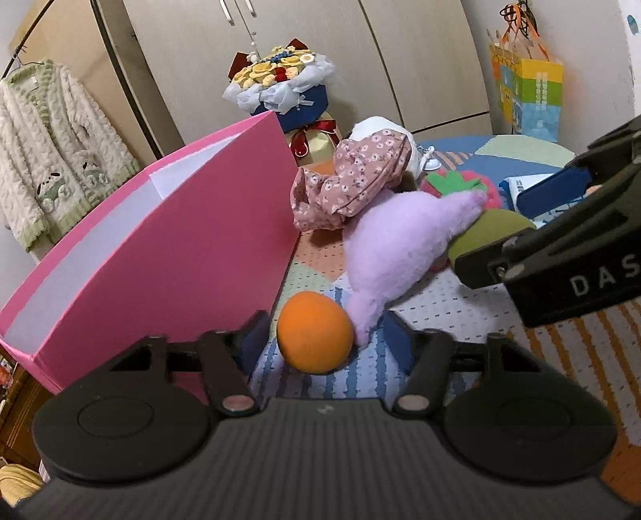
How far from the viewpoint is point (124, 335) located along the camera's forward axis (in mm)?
92

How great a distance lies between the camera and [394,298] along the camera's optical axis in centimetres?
16.3

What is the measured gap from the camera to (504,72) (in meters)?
0.536

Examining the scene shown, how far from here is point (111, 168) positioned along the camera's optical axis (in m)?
0.845

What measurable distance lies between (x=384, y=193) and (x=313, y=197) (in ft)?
0.160

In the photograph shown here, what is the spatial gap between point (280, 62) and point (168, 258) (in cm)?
63.7

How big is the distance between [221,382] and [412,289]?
137mm

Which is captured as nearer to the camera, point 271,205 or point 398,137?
point 398,137

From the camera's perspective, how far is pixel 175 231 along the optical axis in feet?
0.425

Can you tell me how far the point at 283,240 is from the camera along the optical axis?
0.792ft

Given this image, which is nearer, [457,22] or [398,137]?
[398,137]

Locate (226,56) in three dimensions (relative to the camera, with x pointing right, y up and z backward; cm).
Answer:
(-29.5, 58.2, -74.4)

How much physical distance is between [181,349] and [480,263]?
0.403 ft

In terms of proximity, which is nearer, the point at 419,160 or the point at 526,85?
the point at 419,160

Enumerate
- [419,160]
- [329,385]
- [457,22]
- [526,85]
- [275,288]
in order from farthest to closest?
[457,22]
[526,85]
[419,160]
[275,288]
[329,385]

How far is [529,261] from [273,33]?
3.058 feet

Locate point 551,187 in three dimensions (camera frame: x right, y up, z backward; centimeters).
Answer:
(13.2, 3.5, -13.4)

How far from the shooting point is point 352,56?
76.8 centimetres

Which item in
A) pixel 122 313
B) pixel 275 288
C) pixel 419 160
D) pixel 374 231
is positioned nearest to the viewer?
pixel 122 313

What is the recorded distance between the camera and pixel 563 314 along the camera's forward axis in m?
0.065

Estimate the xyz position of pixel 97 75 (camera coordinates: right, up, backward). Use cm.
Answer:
(-88.8, 67.7, -77.4)

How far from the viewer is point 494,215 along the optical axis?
150 mm

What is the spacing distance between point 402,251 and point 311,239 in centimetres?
12.2
